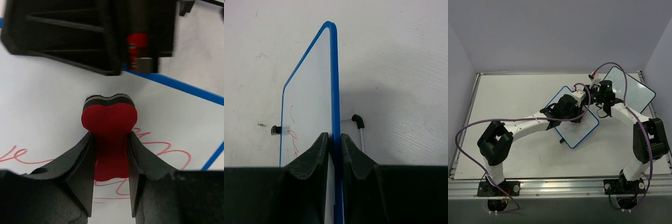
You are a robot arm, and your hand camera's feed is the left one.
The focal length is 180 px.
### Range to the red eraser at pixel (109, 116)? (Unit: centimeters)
12.9 centimeters

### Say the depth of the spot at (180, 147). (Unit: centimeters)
15.1 centimeters

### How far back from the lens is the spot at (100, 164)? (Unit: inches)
5.7 inches

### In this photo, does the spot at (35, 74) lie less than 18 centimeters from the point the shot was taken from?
yes

